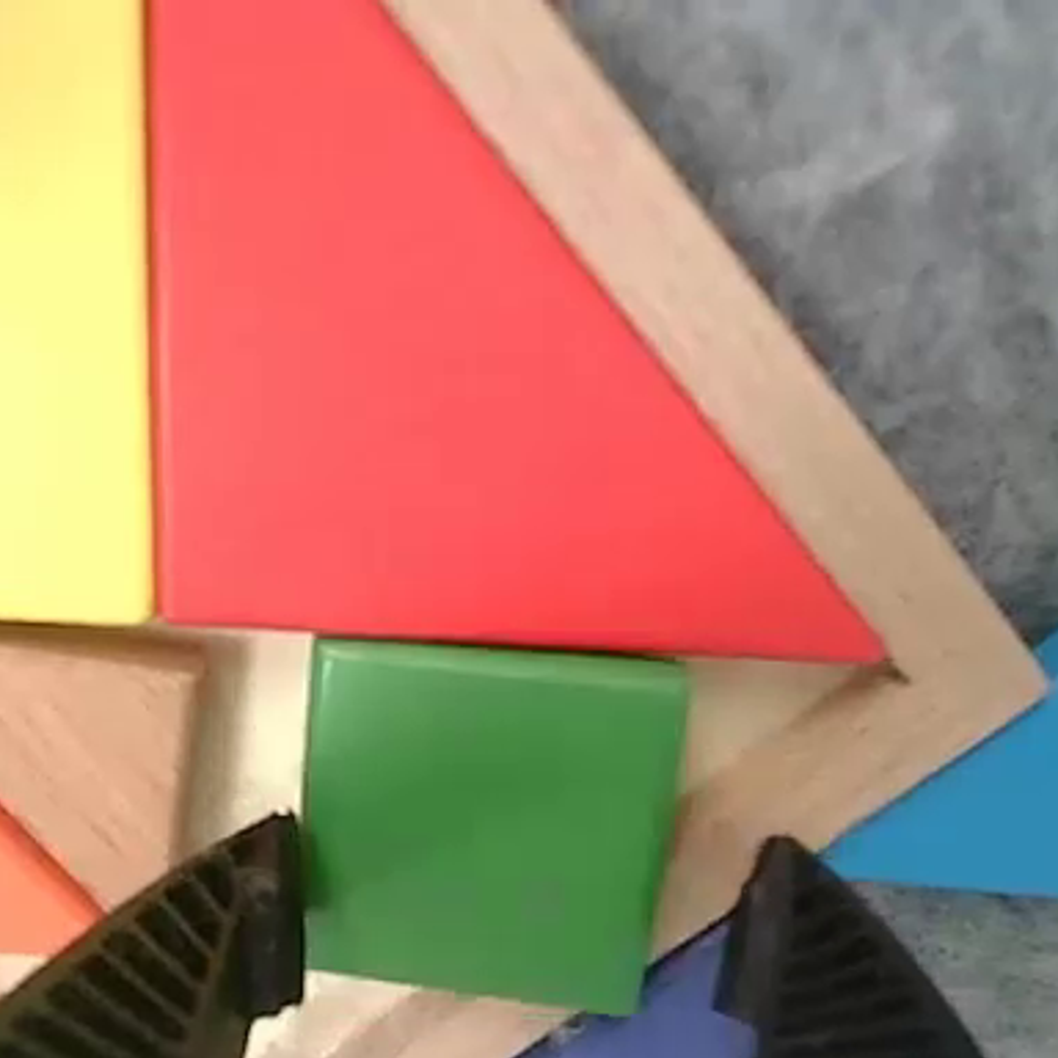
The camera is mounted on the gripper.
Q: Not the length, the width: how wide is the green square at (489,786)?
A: It's about 3.5 cm across.
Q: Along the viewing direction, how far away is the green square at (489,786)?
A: 11.8 cm or so.
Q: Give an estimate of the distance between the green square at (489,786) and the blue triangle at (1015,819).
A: Roughly 5.5 cm in a straight line.
